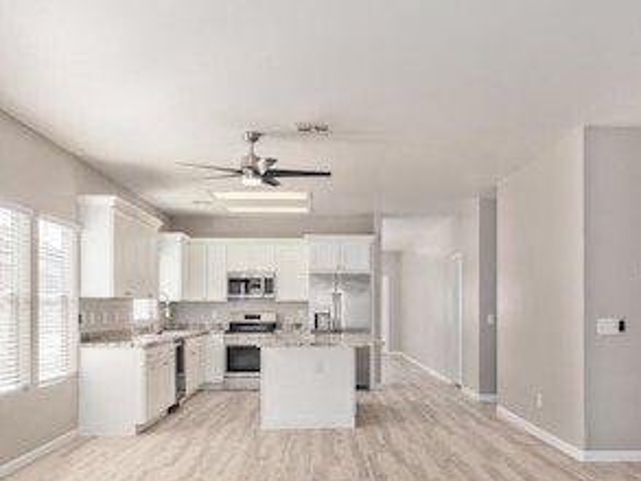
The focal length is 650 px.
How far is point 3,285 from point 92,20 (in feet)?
8.40

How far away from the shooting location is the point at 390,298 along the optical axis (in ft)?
52.7

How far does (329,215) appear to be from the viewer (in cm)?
1041

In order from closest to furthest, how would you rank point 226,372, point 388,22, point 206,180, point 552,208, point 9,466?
point 388,22 → point 9,466 → point 552,208 → point 206,180 → point 226,372

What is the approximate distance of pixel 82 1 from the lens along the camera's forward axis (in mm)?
3315

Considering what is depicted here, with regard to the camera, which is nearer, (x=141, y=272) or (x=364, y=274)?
(x=141, y=272)

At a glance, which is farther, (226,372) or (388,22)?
(226,372)

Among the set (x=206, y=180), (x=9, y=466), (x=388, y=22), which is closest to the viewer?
(x=388, y=22)

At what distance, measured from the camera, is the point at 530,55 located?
12.9 ft

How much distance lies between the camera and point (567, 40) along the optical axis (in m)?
3.70

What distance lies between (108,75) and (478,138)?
3.09 metres

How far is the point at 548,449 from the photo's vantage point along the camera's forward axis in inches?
223

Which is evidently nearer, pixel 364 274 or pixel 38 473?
pixel 38 473

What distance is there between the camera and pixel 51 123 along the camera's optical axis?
5.50m

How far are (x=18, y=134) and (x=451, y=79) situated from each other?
348 cm

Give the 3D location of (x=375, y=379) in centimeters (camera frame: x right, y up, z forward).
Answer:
(88, -223, 1014)

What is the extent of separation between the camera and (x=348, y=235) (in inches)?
404

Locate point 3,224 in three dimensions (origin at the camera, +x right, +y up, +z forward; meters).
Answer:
(-2.45, 0.10, 5.21)

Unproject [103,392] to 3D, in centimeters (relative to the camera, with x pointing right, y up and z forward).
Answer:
(-215, -153, 646)

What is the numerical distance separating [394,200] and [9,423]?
5.64 m

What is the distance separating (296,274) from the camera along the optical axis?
10184 millimetres

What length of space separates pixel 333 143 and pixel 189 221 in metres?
5.22

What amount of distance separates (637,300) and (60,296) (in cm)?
523
